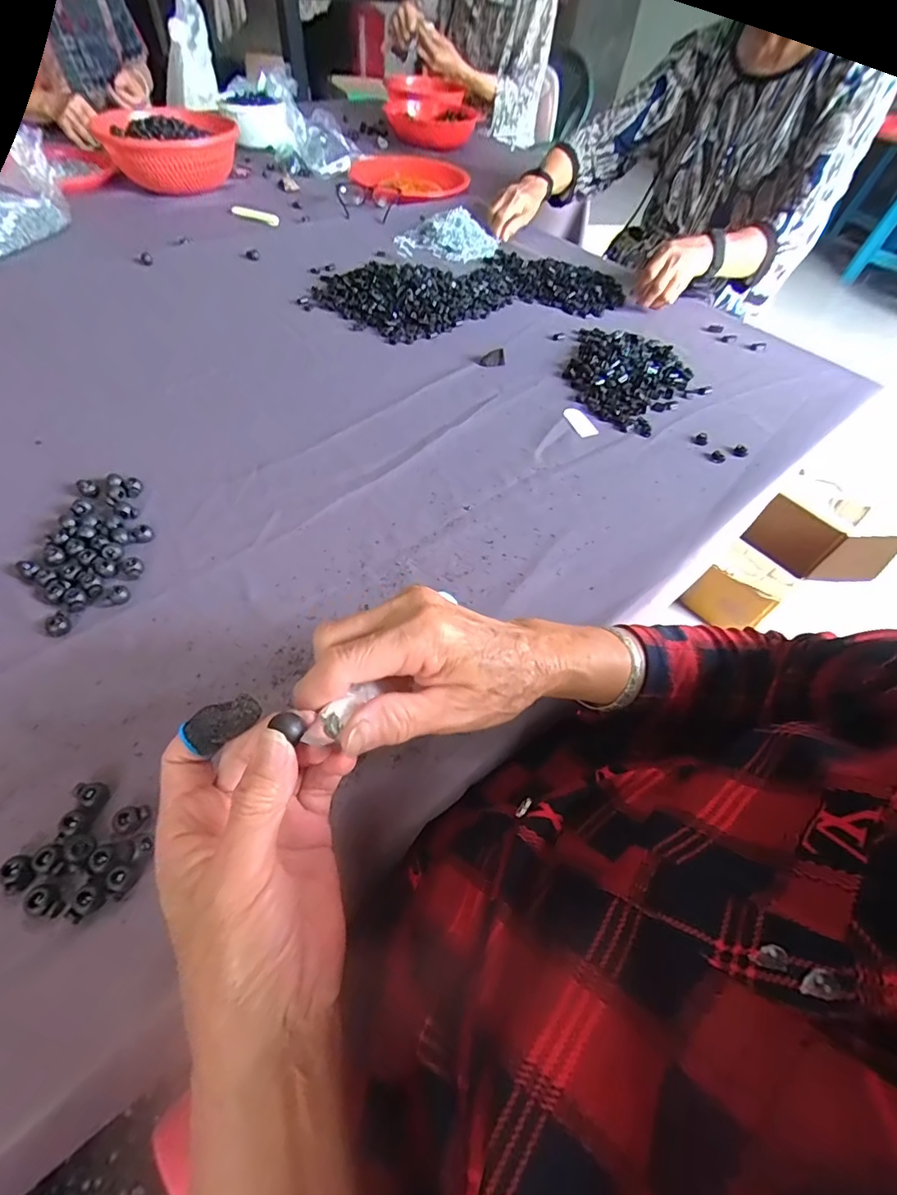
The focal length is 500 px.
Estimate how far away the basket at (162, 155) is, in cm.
99.0
